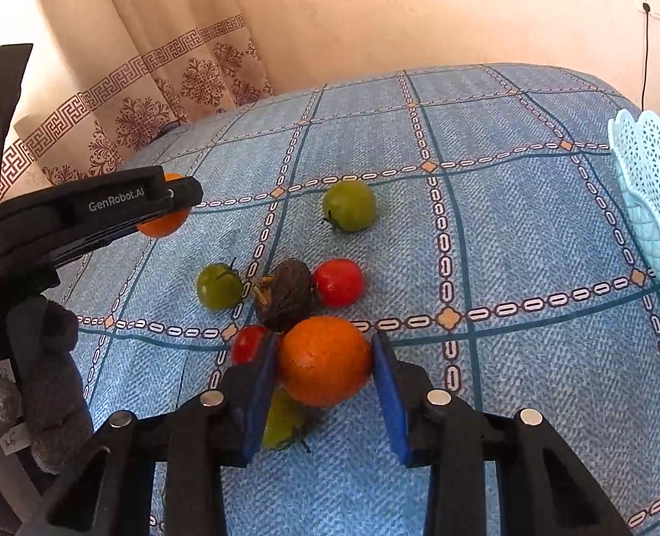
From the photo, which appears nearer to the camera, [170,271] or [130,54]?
[170,271]

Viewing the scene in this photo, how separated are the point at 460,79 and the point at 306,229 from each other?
30.7 cm

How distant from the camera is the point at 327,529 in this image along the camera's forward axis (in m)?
0.10

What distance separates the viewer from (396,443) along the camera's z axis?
7.3 centimetres

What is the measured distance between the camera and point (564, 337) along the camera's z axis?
11.9cm

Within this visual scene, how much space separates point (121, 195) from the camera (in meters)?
0.09

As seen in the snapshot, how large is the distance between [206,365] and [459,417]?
14.8cm

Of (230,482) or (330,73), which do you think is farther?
(330,73)

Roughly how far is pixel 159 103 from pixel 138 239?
1.409 feet

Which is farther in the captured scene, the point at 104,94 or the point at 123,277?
the point at 104,94

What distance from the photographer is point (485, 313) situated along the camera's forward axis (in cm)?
14.4

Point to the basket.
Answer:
(655, 214)

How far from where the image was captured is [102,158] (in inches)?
16.69

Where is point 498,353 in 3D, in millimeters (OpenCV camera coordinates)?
(80, 41, 129)

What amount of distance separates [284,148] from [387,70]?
840 millimetres

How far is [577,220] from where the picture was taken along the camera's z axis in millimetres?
153

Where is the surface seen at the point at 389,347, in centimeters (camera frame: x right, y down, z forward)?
(2.1, 2.8, 10.6)

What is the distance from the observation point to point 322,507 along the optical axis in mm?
107
